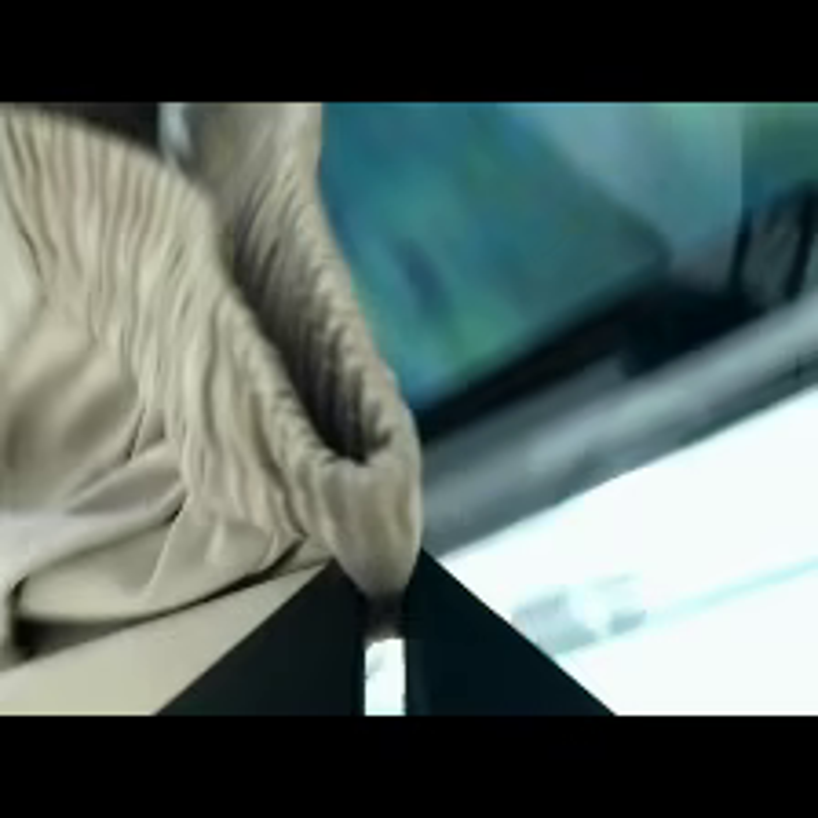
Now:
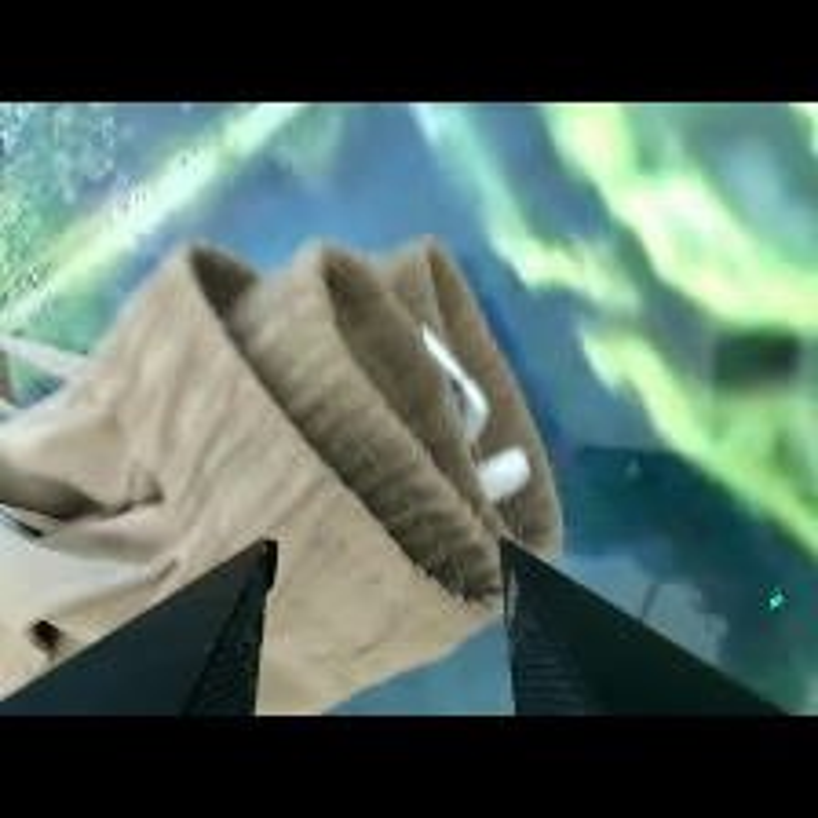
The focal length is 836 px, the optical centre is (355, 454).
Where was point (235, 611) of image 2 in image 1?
on the gripper
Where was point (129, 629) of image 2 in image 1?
on the gripper
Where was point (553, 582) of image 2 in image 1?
on the gripper
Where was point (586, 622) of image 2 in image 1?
on the gripper
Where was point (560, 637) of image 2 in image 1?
on the gripper
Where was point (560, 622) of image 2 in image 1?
on the gripper
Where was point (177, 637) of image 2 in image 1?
on the gripper
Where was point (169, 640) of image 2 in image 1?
on the gripper
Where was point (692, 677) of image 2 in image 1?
on the gripper
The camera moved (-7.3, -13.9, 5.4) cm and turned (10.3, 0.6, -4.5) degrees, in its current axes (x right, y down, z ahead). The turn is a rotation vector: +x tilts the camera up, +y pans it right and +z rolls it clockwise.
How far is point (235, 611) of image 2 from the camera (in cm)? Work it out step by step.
In image 1: it moves with the camera, so can't triangulate
Depth ≈ 13.5 cm
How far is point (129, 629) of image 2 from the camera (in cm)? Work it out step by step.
In image 1: it moves with the camera, so can't triangulate
Depth ≈ 12.2 cm
